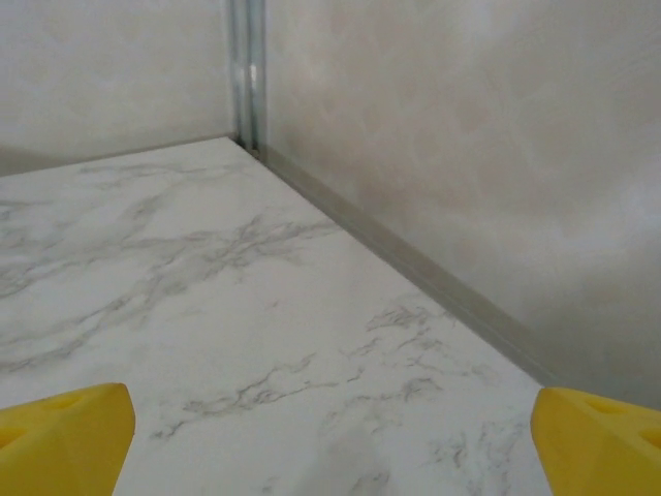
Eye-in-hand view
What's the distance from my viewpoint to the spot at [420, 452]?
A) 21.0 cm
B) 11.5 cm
A
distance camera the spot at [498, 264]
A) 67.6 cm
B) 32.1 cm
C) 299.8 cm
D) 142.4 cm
B
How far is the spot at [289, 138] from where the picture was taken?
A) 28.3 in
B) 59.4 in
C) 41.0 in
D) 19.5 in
D
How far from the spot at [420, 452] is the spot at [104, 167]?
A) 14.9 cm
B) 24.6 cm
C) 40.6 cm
C
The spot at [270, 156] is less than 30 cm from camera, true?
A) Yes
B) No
B
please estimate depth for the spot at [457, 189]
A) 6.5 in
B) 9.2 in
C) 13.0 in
C
